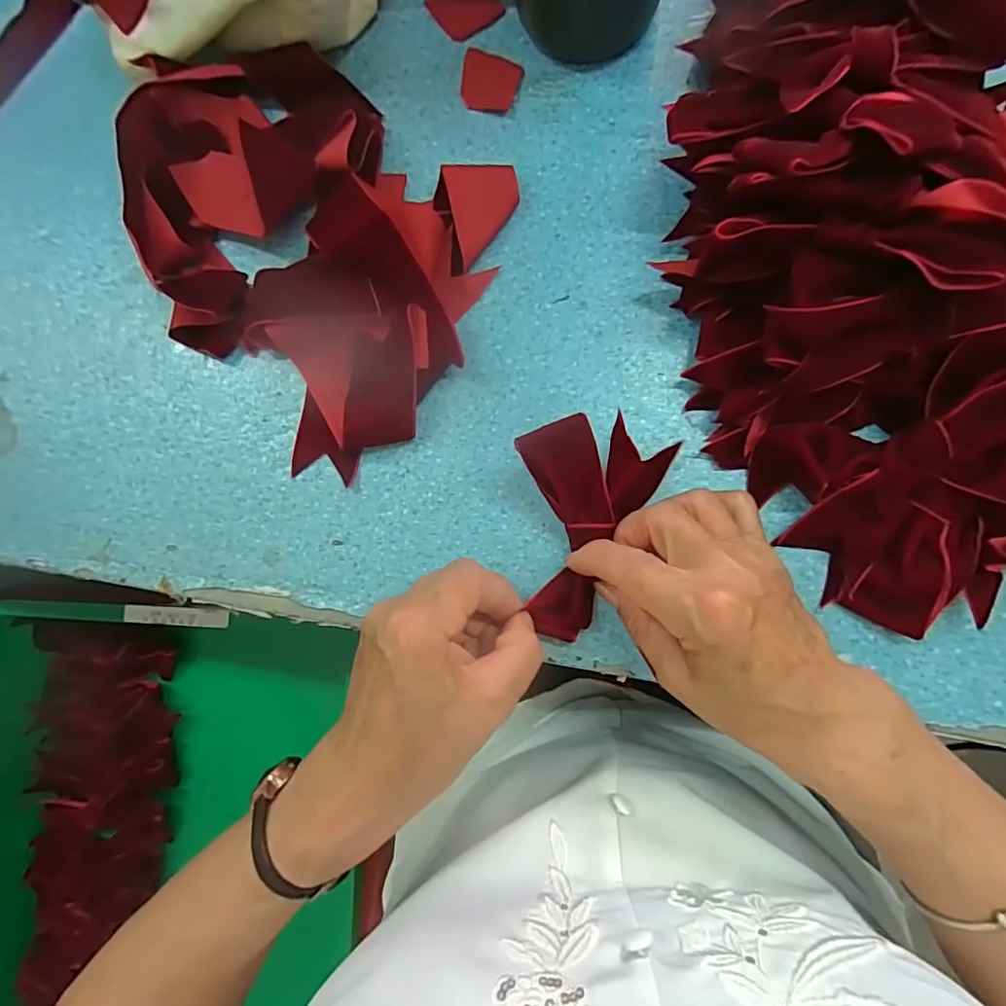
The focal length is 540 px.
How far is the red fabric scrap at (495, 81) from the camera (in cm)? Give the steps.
Opposite edges: (461, 72), (519, 88)
True span ≈ 3.5 cm
Apparent span = √((519 - 461)² + (88 - 72)²) = 60 px
Depth = focal length · true span / apparent span = 540 · 3.5 / 60 = 31.5 cm
